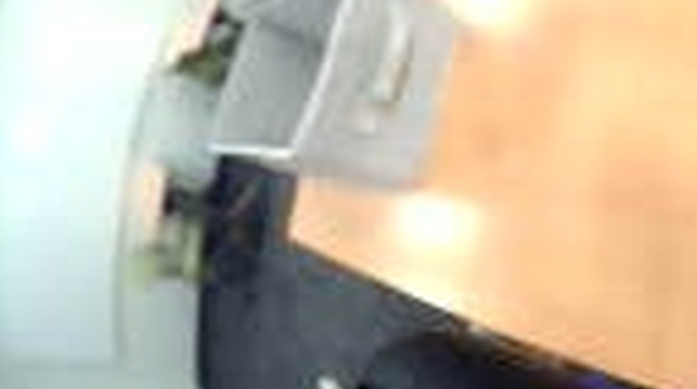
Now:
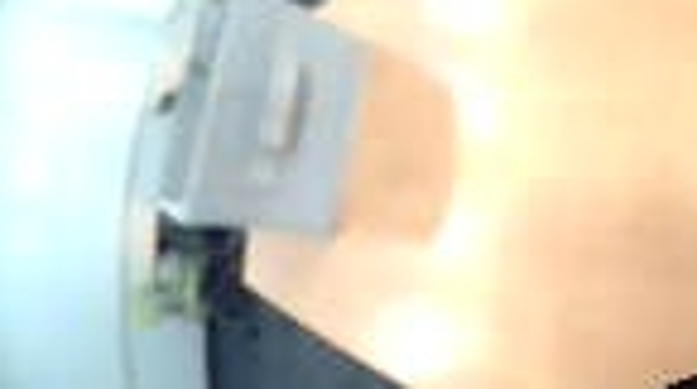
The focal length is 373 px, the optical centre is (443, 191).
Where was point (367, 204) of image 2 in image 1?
[448, 164]
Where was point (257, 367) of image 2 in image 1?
[254, 332]
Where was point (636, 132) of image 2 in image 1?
out of view
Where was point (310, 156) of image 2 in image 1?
[405, 113]
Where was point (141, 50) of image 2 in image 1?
[156, 10]
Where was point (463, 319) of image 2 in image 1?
[544, 265]
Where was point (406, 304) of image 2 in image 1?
[486, 254]
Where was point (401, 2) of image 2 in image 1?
out of view
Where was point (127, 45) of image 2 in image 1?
[144, 3]
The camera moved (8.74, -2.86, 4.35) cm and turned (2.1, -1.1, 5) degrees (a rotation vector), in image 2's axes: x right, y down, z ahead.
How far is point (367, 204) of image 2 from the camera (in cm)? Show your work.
Same point in image 1: (448, 164)
Lens distortion: small
With the camera's turn undone = (448, 164) rotated by (-2.1, 1.1, -5) degrees = (453, 177)
Disparity in x = 453 - 367 = 86 px
Pixels from centre = 453 - 443 = 10 px
Depth = (focal length * move right - pixels from centre * move ahead) / disparity = (373 * 8.74 - 10 * 4.35) / 86 = (3260.02 - 43.5) / 86 = 3216.52 / 86 = 37.4 cm
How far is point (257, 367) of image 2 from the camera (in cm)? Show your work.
Same point in image 1: (254, 332)
Lens distortion: too large to triangulate
Depth: about 198.2 cm
